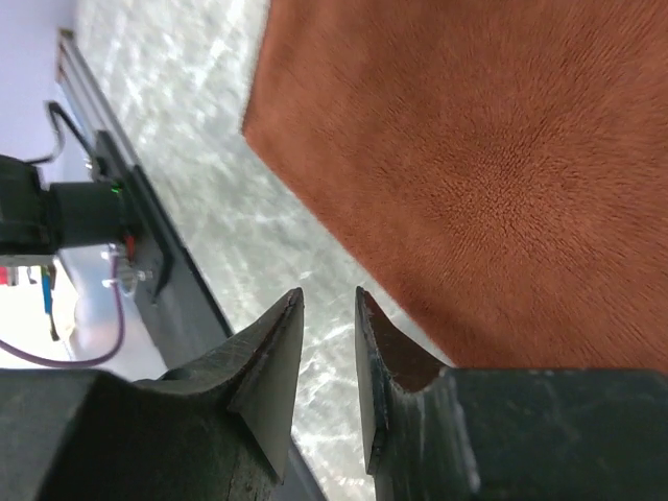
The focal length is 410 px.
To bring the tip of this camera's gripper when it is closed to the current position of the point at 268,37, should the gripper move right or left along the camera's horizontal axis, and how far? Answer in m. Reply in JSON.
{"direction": "left", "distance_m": 0.032}

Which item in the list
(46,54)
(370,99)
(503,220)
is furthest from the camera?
(46,54)

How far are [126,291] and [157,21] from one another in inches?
10.94

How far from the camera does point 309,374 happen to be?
241 mm

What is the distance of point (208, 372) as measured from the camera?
76 mm

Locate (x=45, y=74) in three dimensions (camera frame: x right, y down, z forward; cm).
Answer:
(-40.4, -23.6, 55.3)

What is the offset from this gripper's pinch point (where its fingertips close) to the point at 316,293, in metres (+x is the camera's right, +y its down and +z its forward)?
(-0.009, 0.007, 0.077)

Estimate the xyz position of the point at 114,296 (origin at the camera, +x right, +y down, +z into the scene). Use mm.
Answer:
(-286, 61, 512)

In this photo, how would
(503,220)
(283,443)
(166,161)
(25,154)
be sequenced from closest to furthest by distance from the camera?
(283,443) < (503,220) < (166,161) < (25,154)

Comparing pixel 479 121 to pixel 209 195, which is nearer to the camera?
pixel 479 121

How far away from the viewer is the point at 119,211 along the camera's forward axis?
1.289ft

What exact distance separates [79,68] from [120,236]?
0.247 metres

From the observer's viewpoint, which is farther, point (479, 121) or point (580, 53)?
point (479, 121)

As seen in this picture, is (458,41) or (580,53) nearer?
(580,53)

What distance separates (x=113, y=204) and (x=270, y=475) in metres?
0.373

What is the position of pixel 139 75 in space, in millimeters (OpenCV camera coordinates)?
(-183, -156, 368)

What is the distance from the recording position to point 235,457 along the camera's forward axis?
0.063 m

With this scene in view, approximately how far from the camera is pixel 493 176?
0.136 meters

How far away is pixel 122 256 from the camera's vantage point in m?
0.427

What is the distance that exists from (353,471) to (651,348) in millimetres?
168

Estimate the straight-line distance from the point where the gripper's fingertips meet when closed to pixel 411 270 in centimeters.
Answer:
3.9

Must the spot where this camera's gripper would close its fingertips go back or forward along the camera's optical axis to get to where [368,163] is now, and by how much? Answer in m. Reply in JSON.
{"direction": "forward", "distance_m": 0.024}

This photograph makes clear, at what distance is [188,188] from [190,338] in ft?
0.422

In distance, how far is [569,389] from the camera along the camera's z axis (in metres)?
0.033

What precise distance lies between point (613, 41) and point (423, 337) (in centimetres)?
12.2

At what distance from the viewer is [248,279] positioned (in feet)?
0.907

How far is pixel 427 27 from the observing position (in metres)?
0.146
